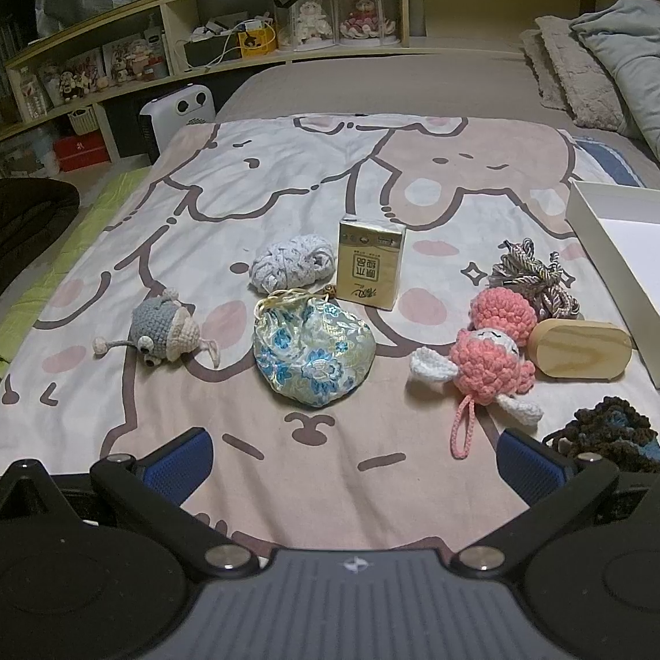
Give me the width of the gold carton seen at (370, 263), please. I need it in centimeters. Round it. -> Side to side, the width of the gold carton seen at (370, 263) is about 5 cm.
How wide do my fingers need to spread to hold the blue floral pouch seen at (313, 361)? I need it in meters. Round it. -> The blue floral pouch seen at (313, 361) is roughly 0.09 m across.
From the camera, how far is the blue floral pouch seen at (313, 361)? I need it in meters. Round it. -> Along the camera's viewing axis, the blue floral pouch seen at (313, 361) is 0.31 m out.
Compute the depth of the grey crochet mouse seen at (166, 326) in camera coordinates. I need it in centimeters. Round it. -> The z-distance from the camera to the grey crochet mouse seen at (166, 326) is 32 cm.
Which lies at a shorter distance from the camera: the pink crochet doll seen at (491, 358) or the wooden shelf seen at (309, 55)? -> Between the pink crochet doll seen at (491, 358) and the wooden shelf seen at (309, 55), the one that comes first in depth is the pink crochet doll.
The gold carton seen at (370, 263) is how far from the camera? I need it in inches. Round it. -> The camera is separated from the gold carton seen at (370, 263) by 14 in.
